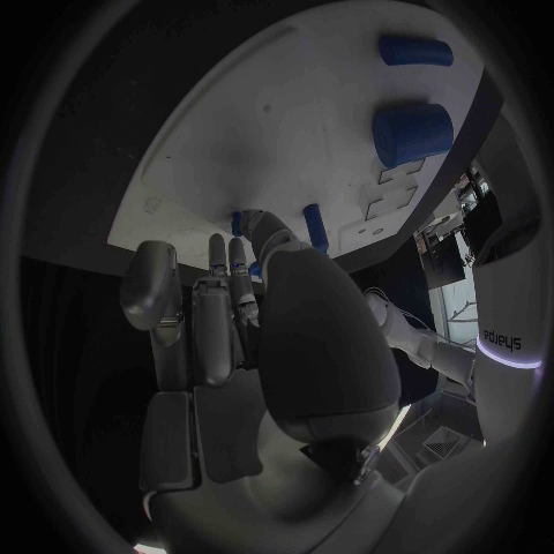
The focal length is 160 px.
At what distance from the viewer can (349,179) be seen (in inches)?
5.28

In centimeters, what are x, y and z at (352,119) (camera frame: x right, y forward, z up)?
(5.4, 7.6, 8.5)

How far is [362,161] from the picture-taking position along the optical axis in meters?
0.11

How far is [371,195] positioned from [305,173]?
0.285ft

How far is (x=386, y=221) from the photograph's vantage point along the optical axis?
22.3 cm

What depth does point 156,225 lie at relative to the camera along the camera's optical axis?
0.12 metres

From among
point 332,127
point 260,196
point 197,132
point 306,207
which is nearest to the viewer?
point 197,132

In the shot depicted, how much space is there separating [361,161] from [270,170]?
88 mm

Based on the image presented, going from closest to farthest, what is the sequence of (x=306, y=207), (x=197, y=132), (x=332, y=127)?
(x=197, y=132), (x=332, y=127), (x=306, y=207)

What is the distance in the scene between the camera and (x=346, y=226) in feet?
0.73

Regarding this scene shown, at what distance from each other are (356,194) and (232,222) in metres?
0.14

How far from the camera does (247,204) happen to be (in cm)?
12.0

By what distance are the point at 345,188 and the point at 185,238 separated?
0.18 meters

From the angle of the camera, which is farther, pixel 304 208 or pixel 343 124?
pixel 304 208

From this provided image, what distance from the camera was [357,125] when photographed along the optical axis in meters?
0.08

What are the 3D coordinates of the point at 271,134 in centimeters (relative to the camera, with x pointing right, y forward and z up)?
(-0.1, 7.3, 6.3)

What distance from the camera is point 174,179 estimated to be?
0.255ft

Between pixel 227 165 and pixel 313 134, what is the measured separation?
5.4 centimetres

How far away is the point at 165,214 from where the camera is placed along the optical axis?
11.6 cm

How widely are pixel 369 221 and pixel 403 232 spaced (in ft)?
0.82

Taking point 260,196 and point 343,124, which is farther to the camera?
point 260,196

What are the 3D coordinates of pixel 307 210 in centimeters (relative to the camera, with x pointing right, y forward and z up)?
(3.3, 13.9, 4.9)

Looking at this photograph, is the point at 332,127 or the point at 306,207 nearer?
the point at 332,127
